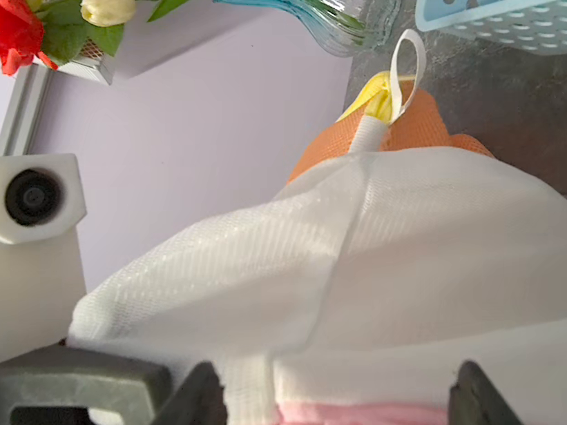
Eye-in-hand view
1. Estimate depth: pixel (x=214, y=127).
Roughly 63.6 centimeters from the viewpoint.
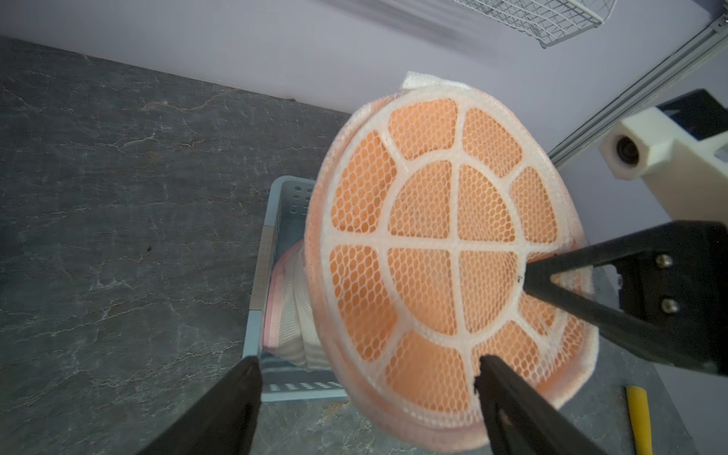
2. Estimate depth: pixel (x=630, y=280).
Roughly 13.8 centimeters from the viewpoint.
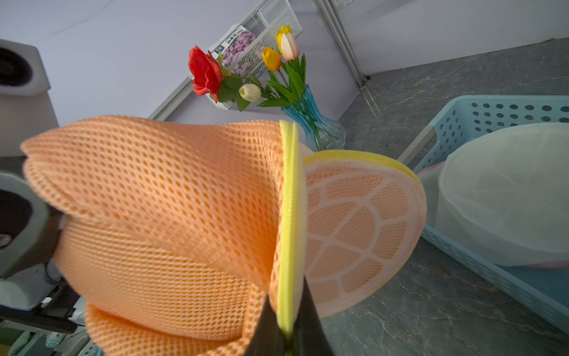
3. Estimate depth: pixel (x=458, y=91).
Roughly 43.4 centimeters from the viewpoint.
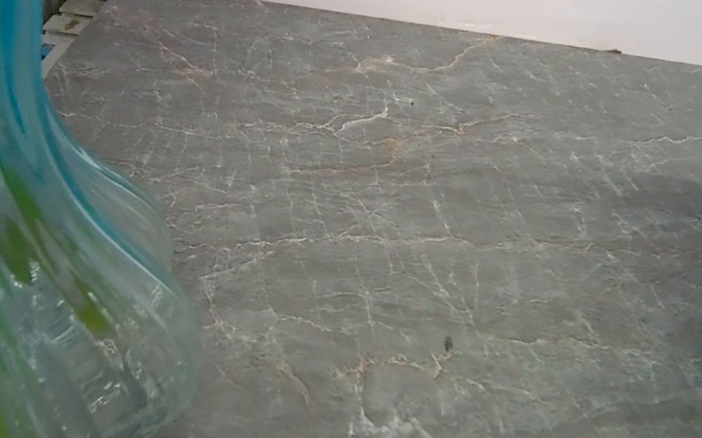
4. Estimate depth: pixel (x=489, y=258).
Roughly 27.3 centimeters from the viewpoint.
